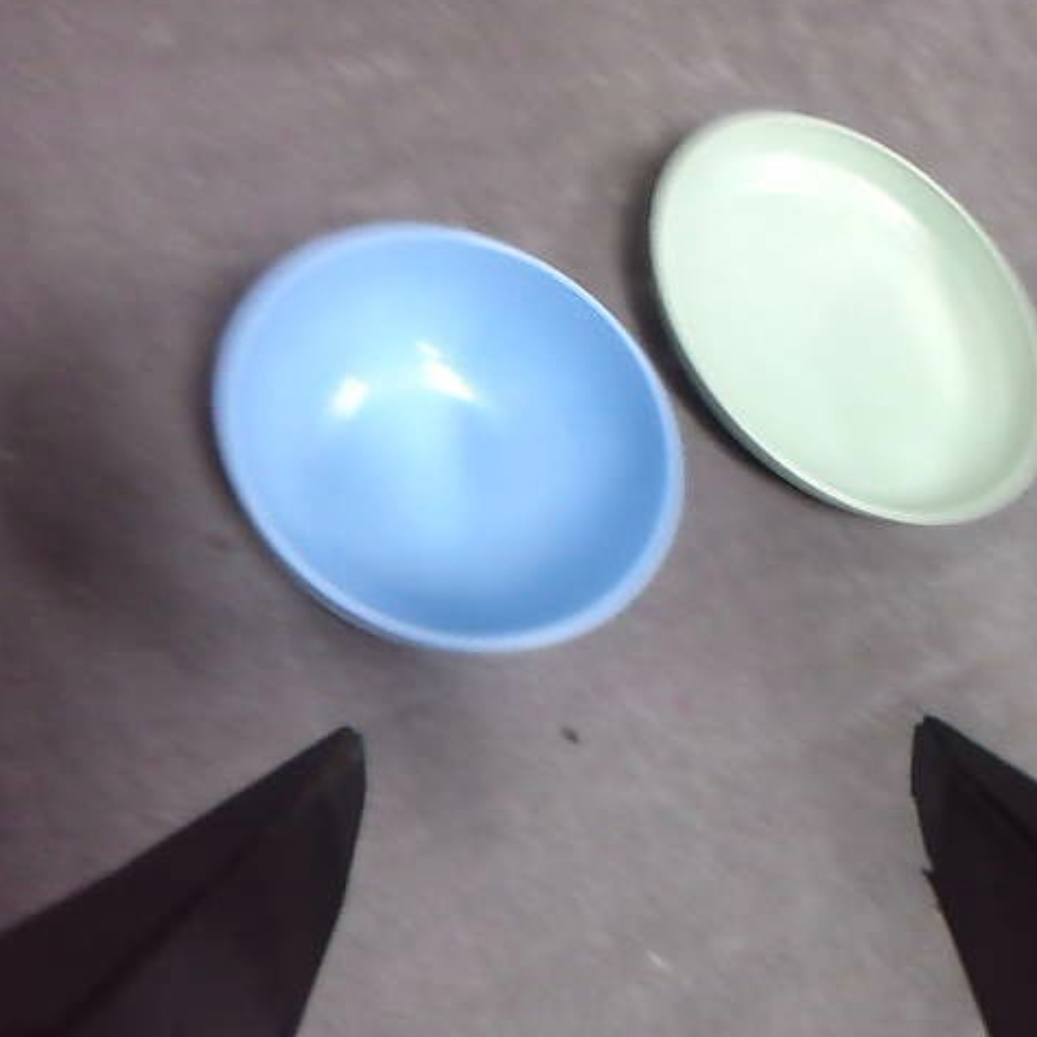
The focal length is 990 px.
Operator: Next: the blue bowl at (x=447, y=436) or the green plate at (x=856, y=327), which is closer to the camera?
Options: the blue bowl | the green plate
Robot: the blue bowl
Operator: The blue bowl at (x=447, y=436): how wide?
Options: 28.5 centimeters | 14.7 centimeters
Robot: 14.7 centimeters
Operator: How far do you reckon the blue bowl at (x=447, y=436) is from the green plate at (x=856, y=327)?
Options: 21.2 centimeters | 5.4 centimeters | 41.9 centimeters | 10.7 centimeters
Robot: 21.2 centimeters
